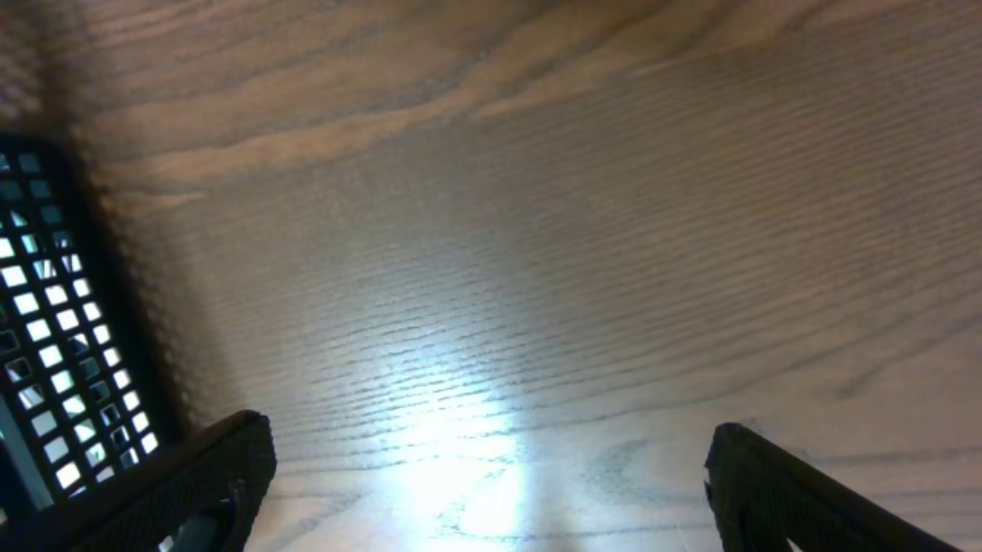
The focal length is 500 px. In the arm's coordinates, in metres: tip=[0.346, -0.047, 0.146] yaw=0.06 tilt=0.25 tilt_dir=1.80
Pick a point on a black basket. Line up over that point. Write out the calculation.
Black basket: pixel (86, 413)
Going straight down, the gripper lands at: (501, 286)
Offset right in the image ≈ -0.185 m
Offset up in the image ≈ -0.052 m
Image right, in the arm's axes = (cos(yaw), sin(yaw)) = (cos(0.06), sin(0.06)) = (0.998, 0.060)
Image up, in the arm's axes = (-sin(yaw), cos(yaw)) = (-0.060, 0.998)
Move = offset right · image right + offset up · image up = -0.185 · (0.998, 0.060) + (-0.052) · (-0.060, 0.998) = (-0.182, -0.063) m
Target = tip + move = (0.346, -0.047) + (-0.182, -0.063) = (0.164, -0.110) m
Distance to move = √((-0.182)² + (-0.063)²) = 0.193 m
Lined up to begin with (within 0.02 m)? 0.193 ≥ 0.02, so no
